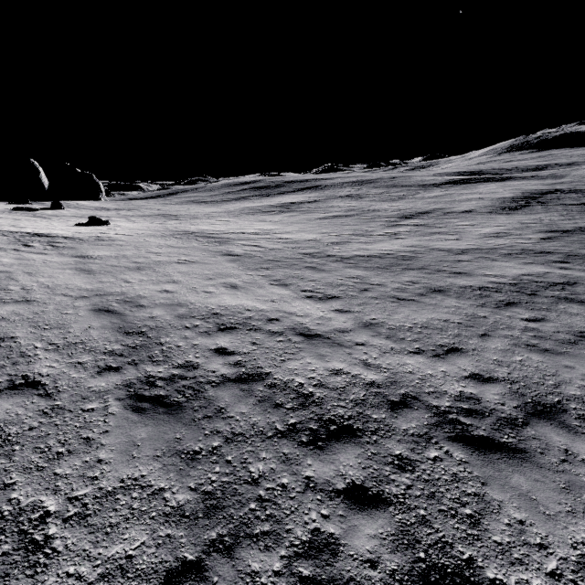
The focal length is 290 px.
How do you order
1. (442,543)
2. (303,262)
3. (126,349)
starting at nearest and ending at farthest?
(442,543)
(126,349)
(303,262)

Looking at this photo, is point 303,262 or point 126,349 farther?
point 303,262

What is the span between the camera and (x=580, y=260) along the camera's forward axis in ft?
43.8

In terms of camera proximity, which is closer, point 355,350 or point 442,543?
point 442,543

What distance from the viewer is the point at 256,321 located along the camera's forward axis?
8.44m

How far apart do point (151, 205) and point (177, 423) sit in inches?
2368

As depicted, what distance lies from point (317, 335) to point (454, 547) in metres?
4.98

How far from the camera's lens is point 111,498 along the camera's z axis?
3.87m

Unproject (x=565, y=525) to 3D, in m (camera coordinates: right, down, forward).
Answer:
(3.58, 3.05, 3.83)

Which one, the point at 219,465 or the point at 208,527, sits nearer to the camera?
the point at 208,527

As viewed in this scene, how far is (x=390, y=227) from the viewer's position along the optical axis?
2309 centimetres

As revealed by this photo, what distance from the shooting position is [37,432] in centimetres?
462

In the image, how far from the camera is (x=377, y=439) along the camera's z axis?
4.96 meters

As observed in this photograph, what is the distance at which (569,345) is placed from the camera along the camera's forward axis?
298 inches

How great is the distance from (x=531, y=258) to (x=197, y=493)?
16.8 meters

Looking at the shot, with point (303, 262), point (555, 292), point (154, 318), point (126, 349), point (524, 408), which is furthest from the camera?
point (303, 262)

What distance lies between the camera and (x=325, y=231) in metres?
22.8

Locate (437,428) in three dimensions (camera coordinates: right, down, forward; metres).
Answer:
(2.59, 2.43, 5.23)

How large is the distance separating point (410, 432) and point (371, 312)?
4.65 meters

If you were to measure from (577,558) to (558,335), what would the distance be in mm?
6229

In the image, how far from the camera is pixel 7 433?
4562 mm

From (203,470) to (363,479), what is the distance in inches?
93.2

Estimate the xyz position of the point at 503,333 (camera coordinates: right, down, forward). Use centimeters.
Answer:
(587, 113, 815)
